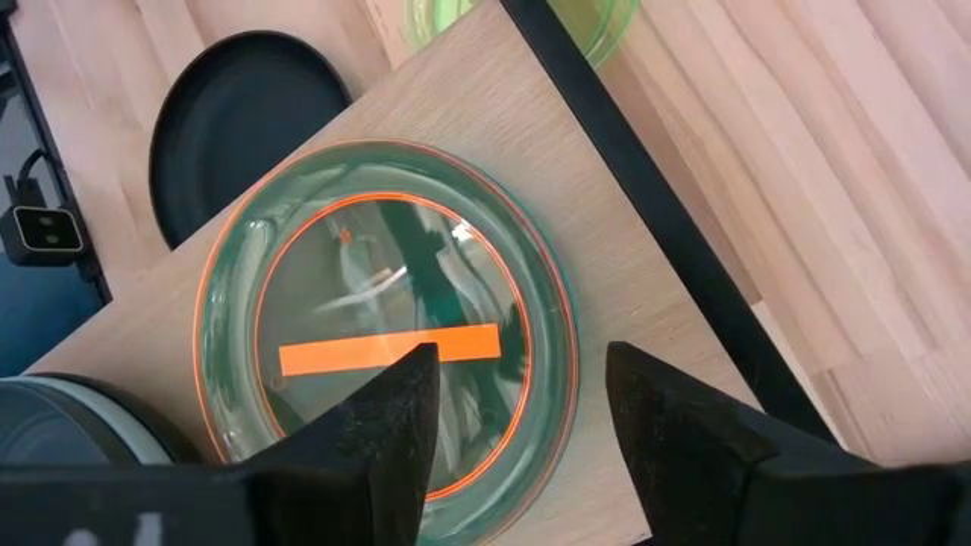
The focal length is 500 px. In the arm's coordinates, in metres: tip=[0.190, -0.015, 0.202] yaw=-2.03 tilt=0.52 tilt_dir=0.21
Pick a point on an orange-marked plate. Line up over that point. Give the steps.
Orange-marked plate: at (387, 325)
Going straight down, the gripper lands at: (574, 339)
Error right in the image ≈ -0.068 m
Error up in the image ≈ 0.003 m
Image right, in the arm's axes = (cos(yaw), sin(yaw)) = (cos(-2.03), sin(-2.03)) = (-0.443, -0.896)
Image up, in the arm's axes = (-sin(yaw), cos(yaw)) = (0.896, -0.443)
Move = error right · image right + error up · image up = -0.068 · (-0.443, -0.896) + 0.003 · (0.896, -0.443) = (0.033, 0.060) m
Target = tip + move = (0.190, -0.015) + (0.033, 0.060) = (0.223, 0.045) m
Length of the move = √(0.033² + 0.060²) = 0.068 m
Lined up before moving (within 0.02 m)? 0.068 ≥ 0.02, so no
